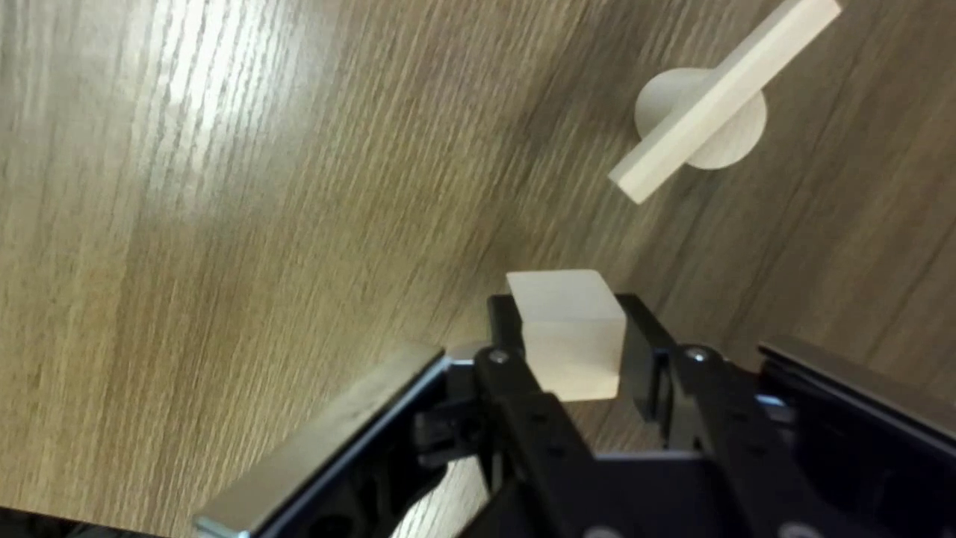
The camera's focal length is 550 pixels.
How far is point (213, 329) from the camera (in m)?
0.207
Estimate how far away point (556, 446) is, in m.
0.087
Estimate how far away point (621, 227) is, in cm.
20.4
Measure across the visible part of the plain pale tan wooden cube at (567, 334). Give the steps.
Real size ≈ 4.2 cm
Edges: (565, 270), (571, 401)
Size in the image = sqrt((571 - 565)^2 + (401 - 270)^2) = 131 px
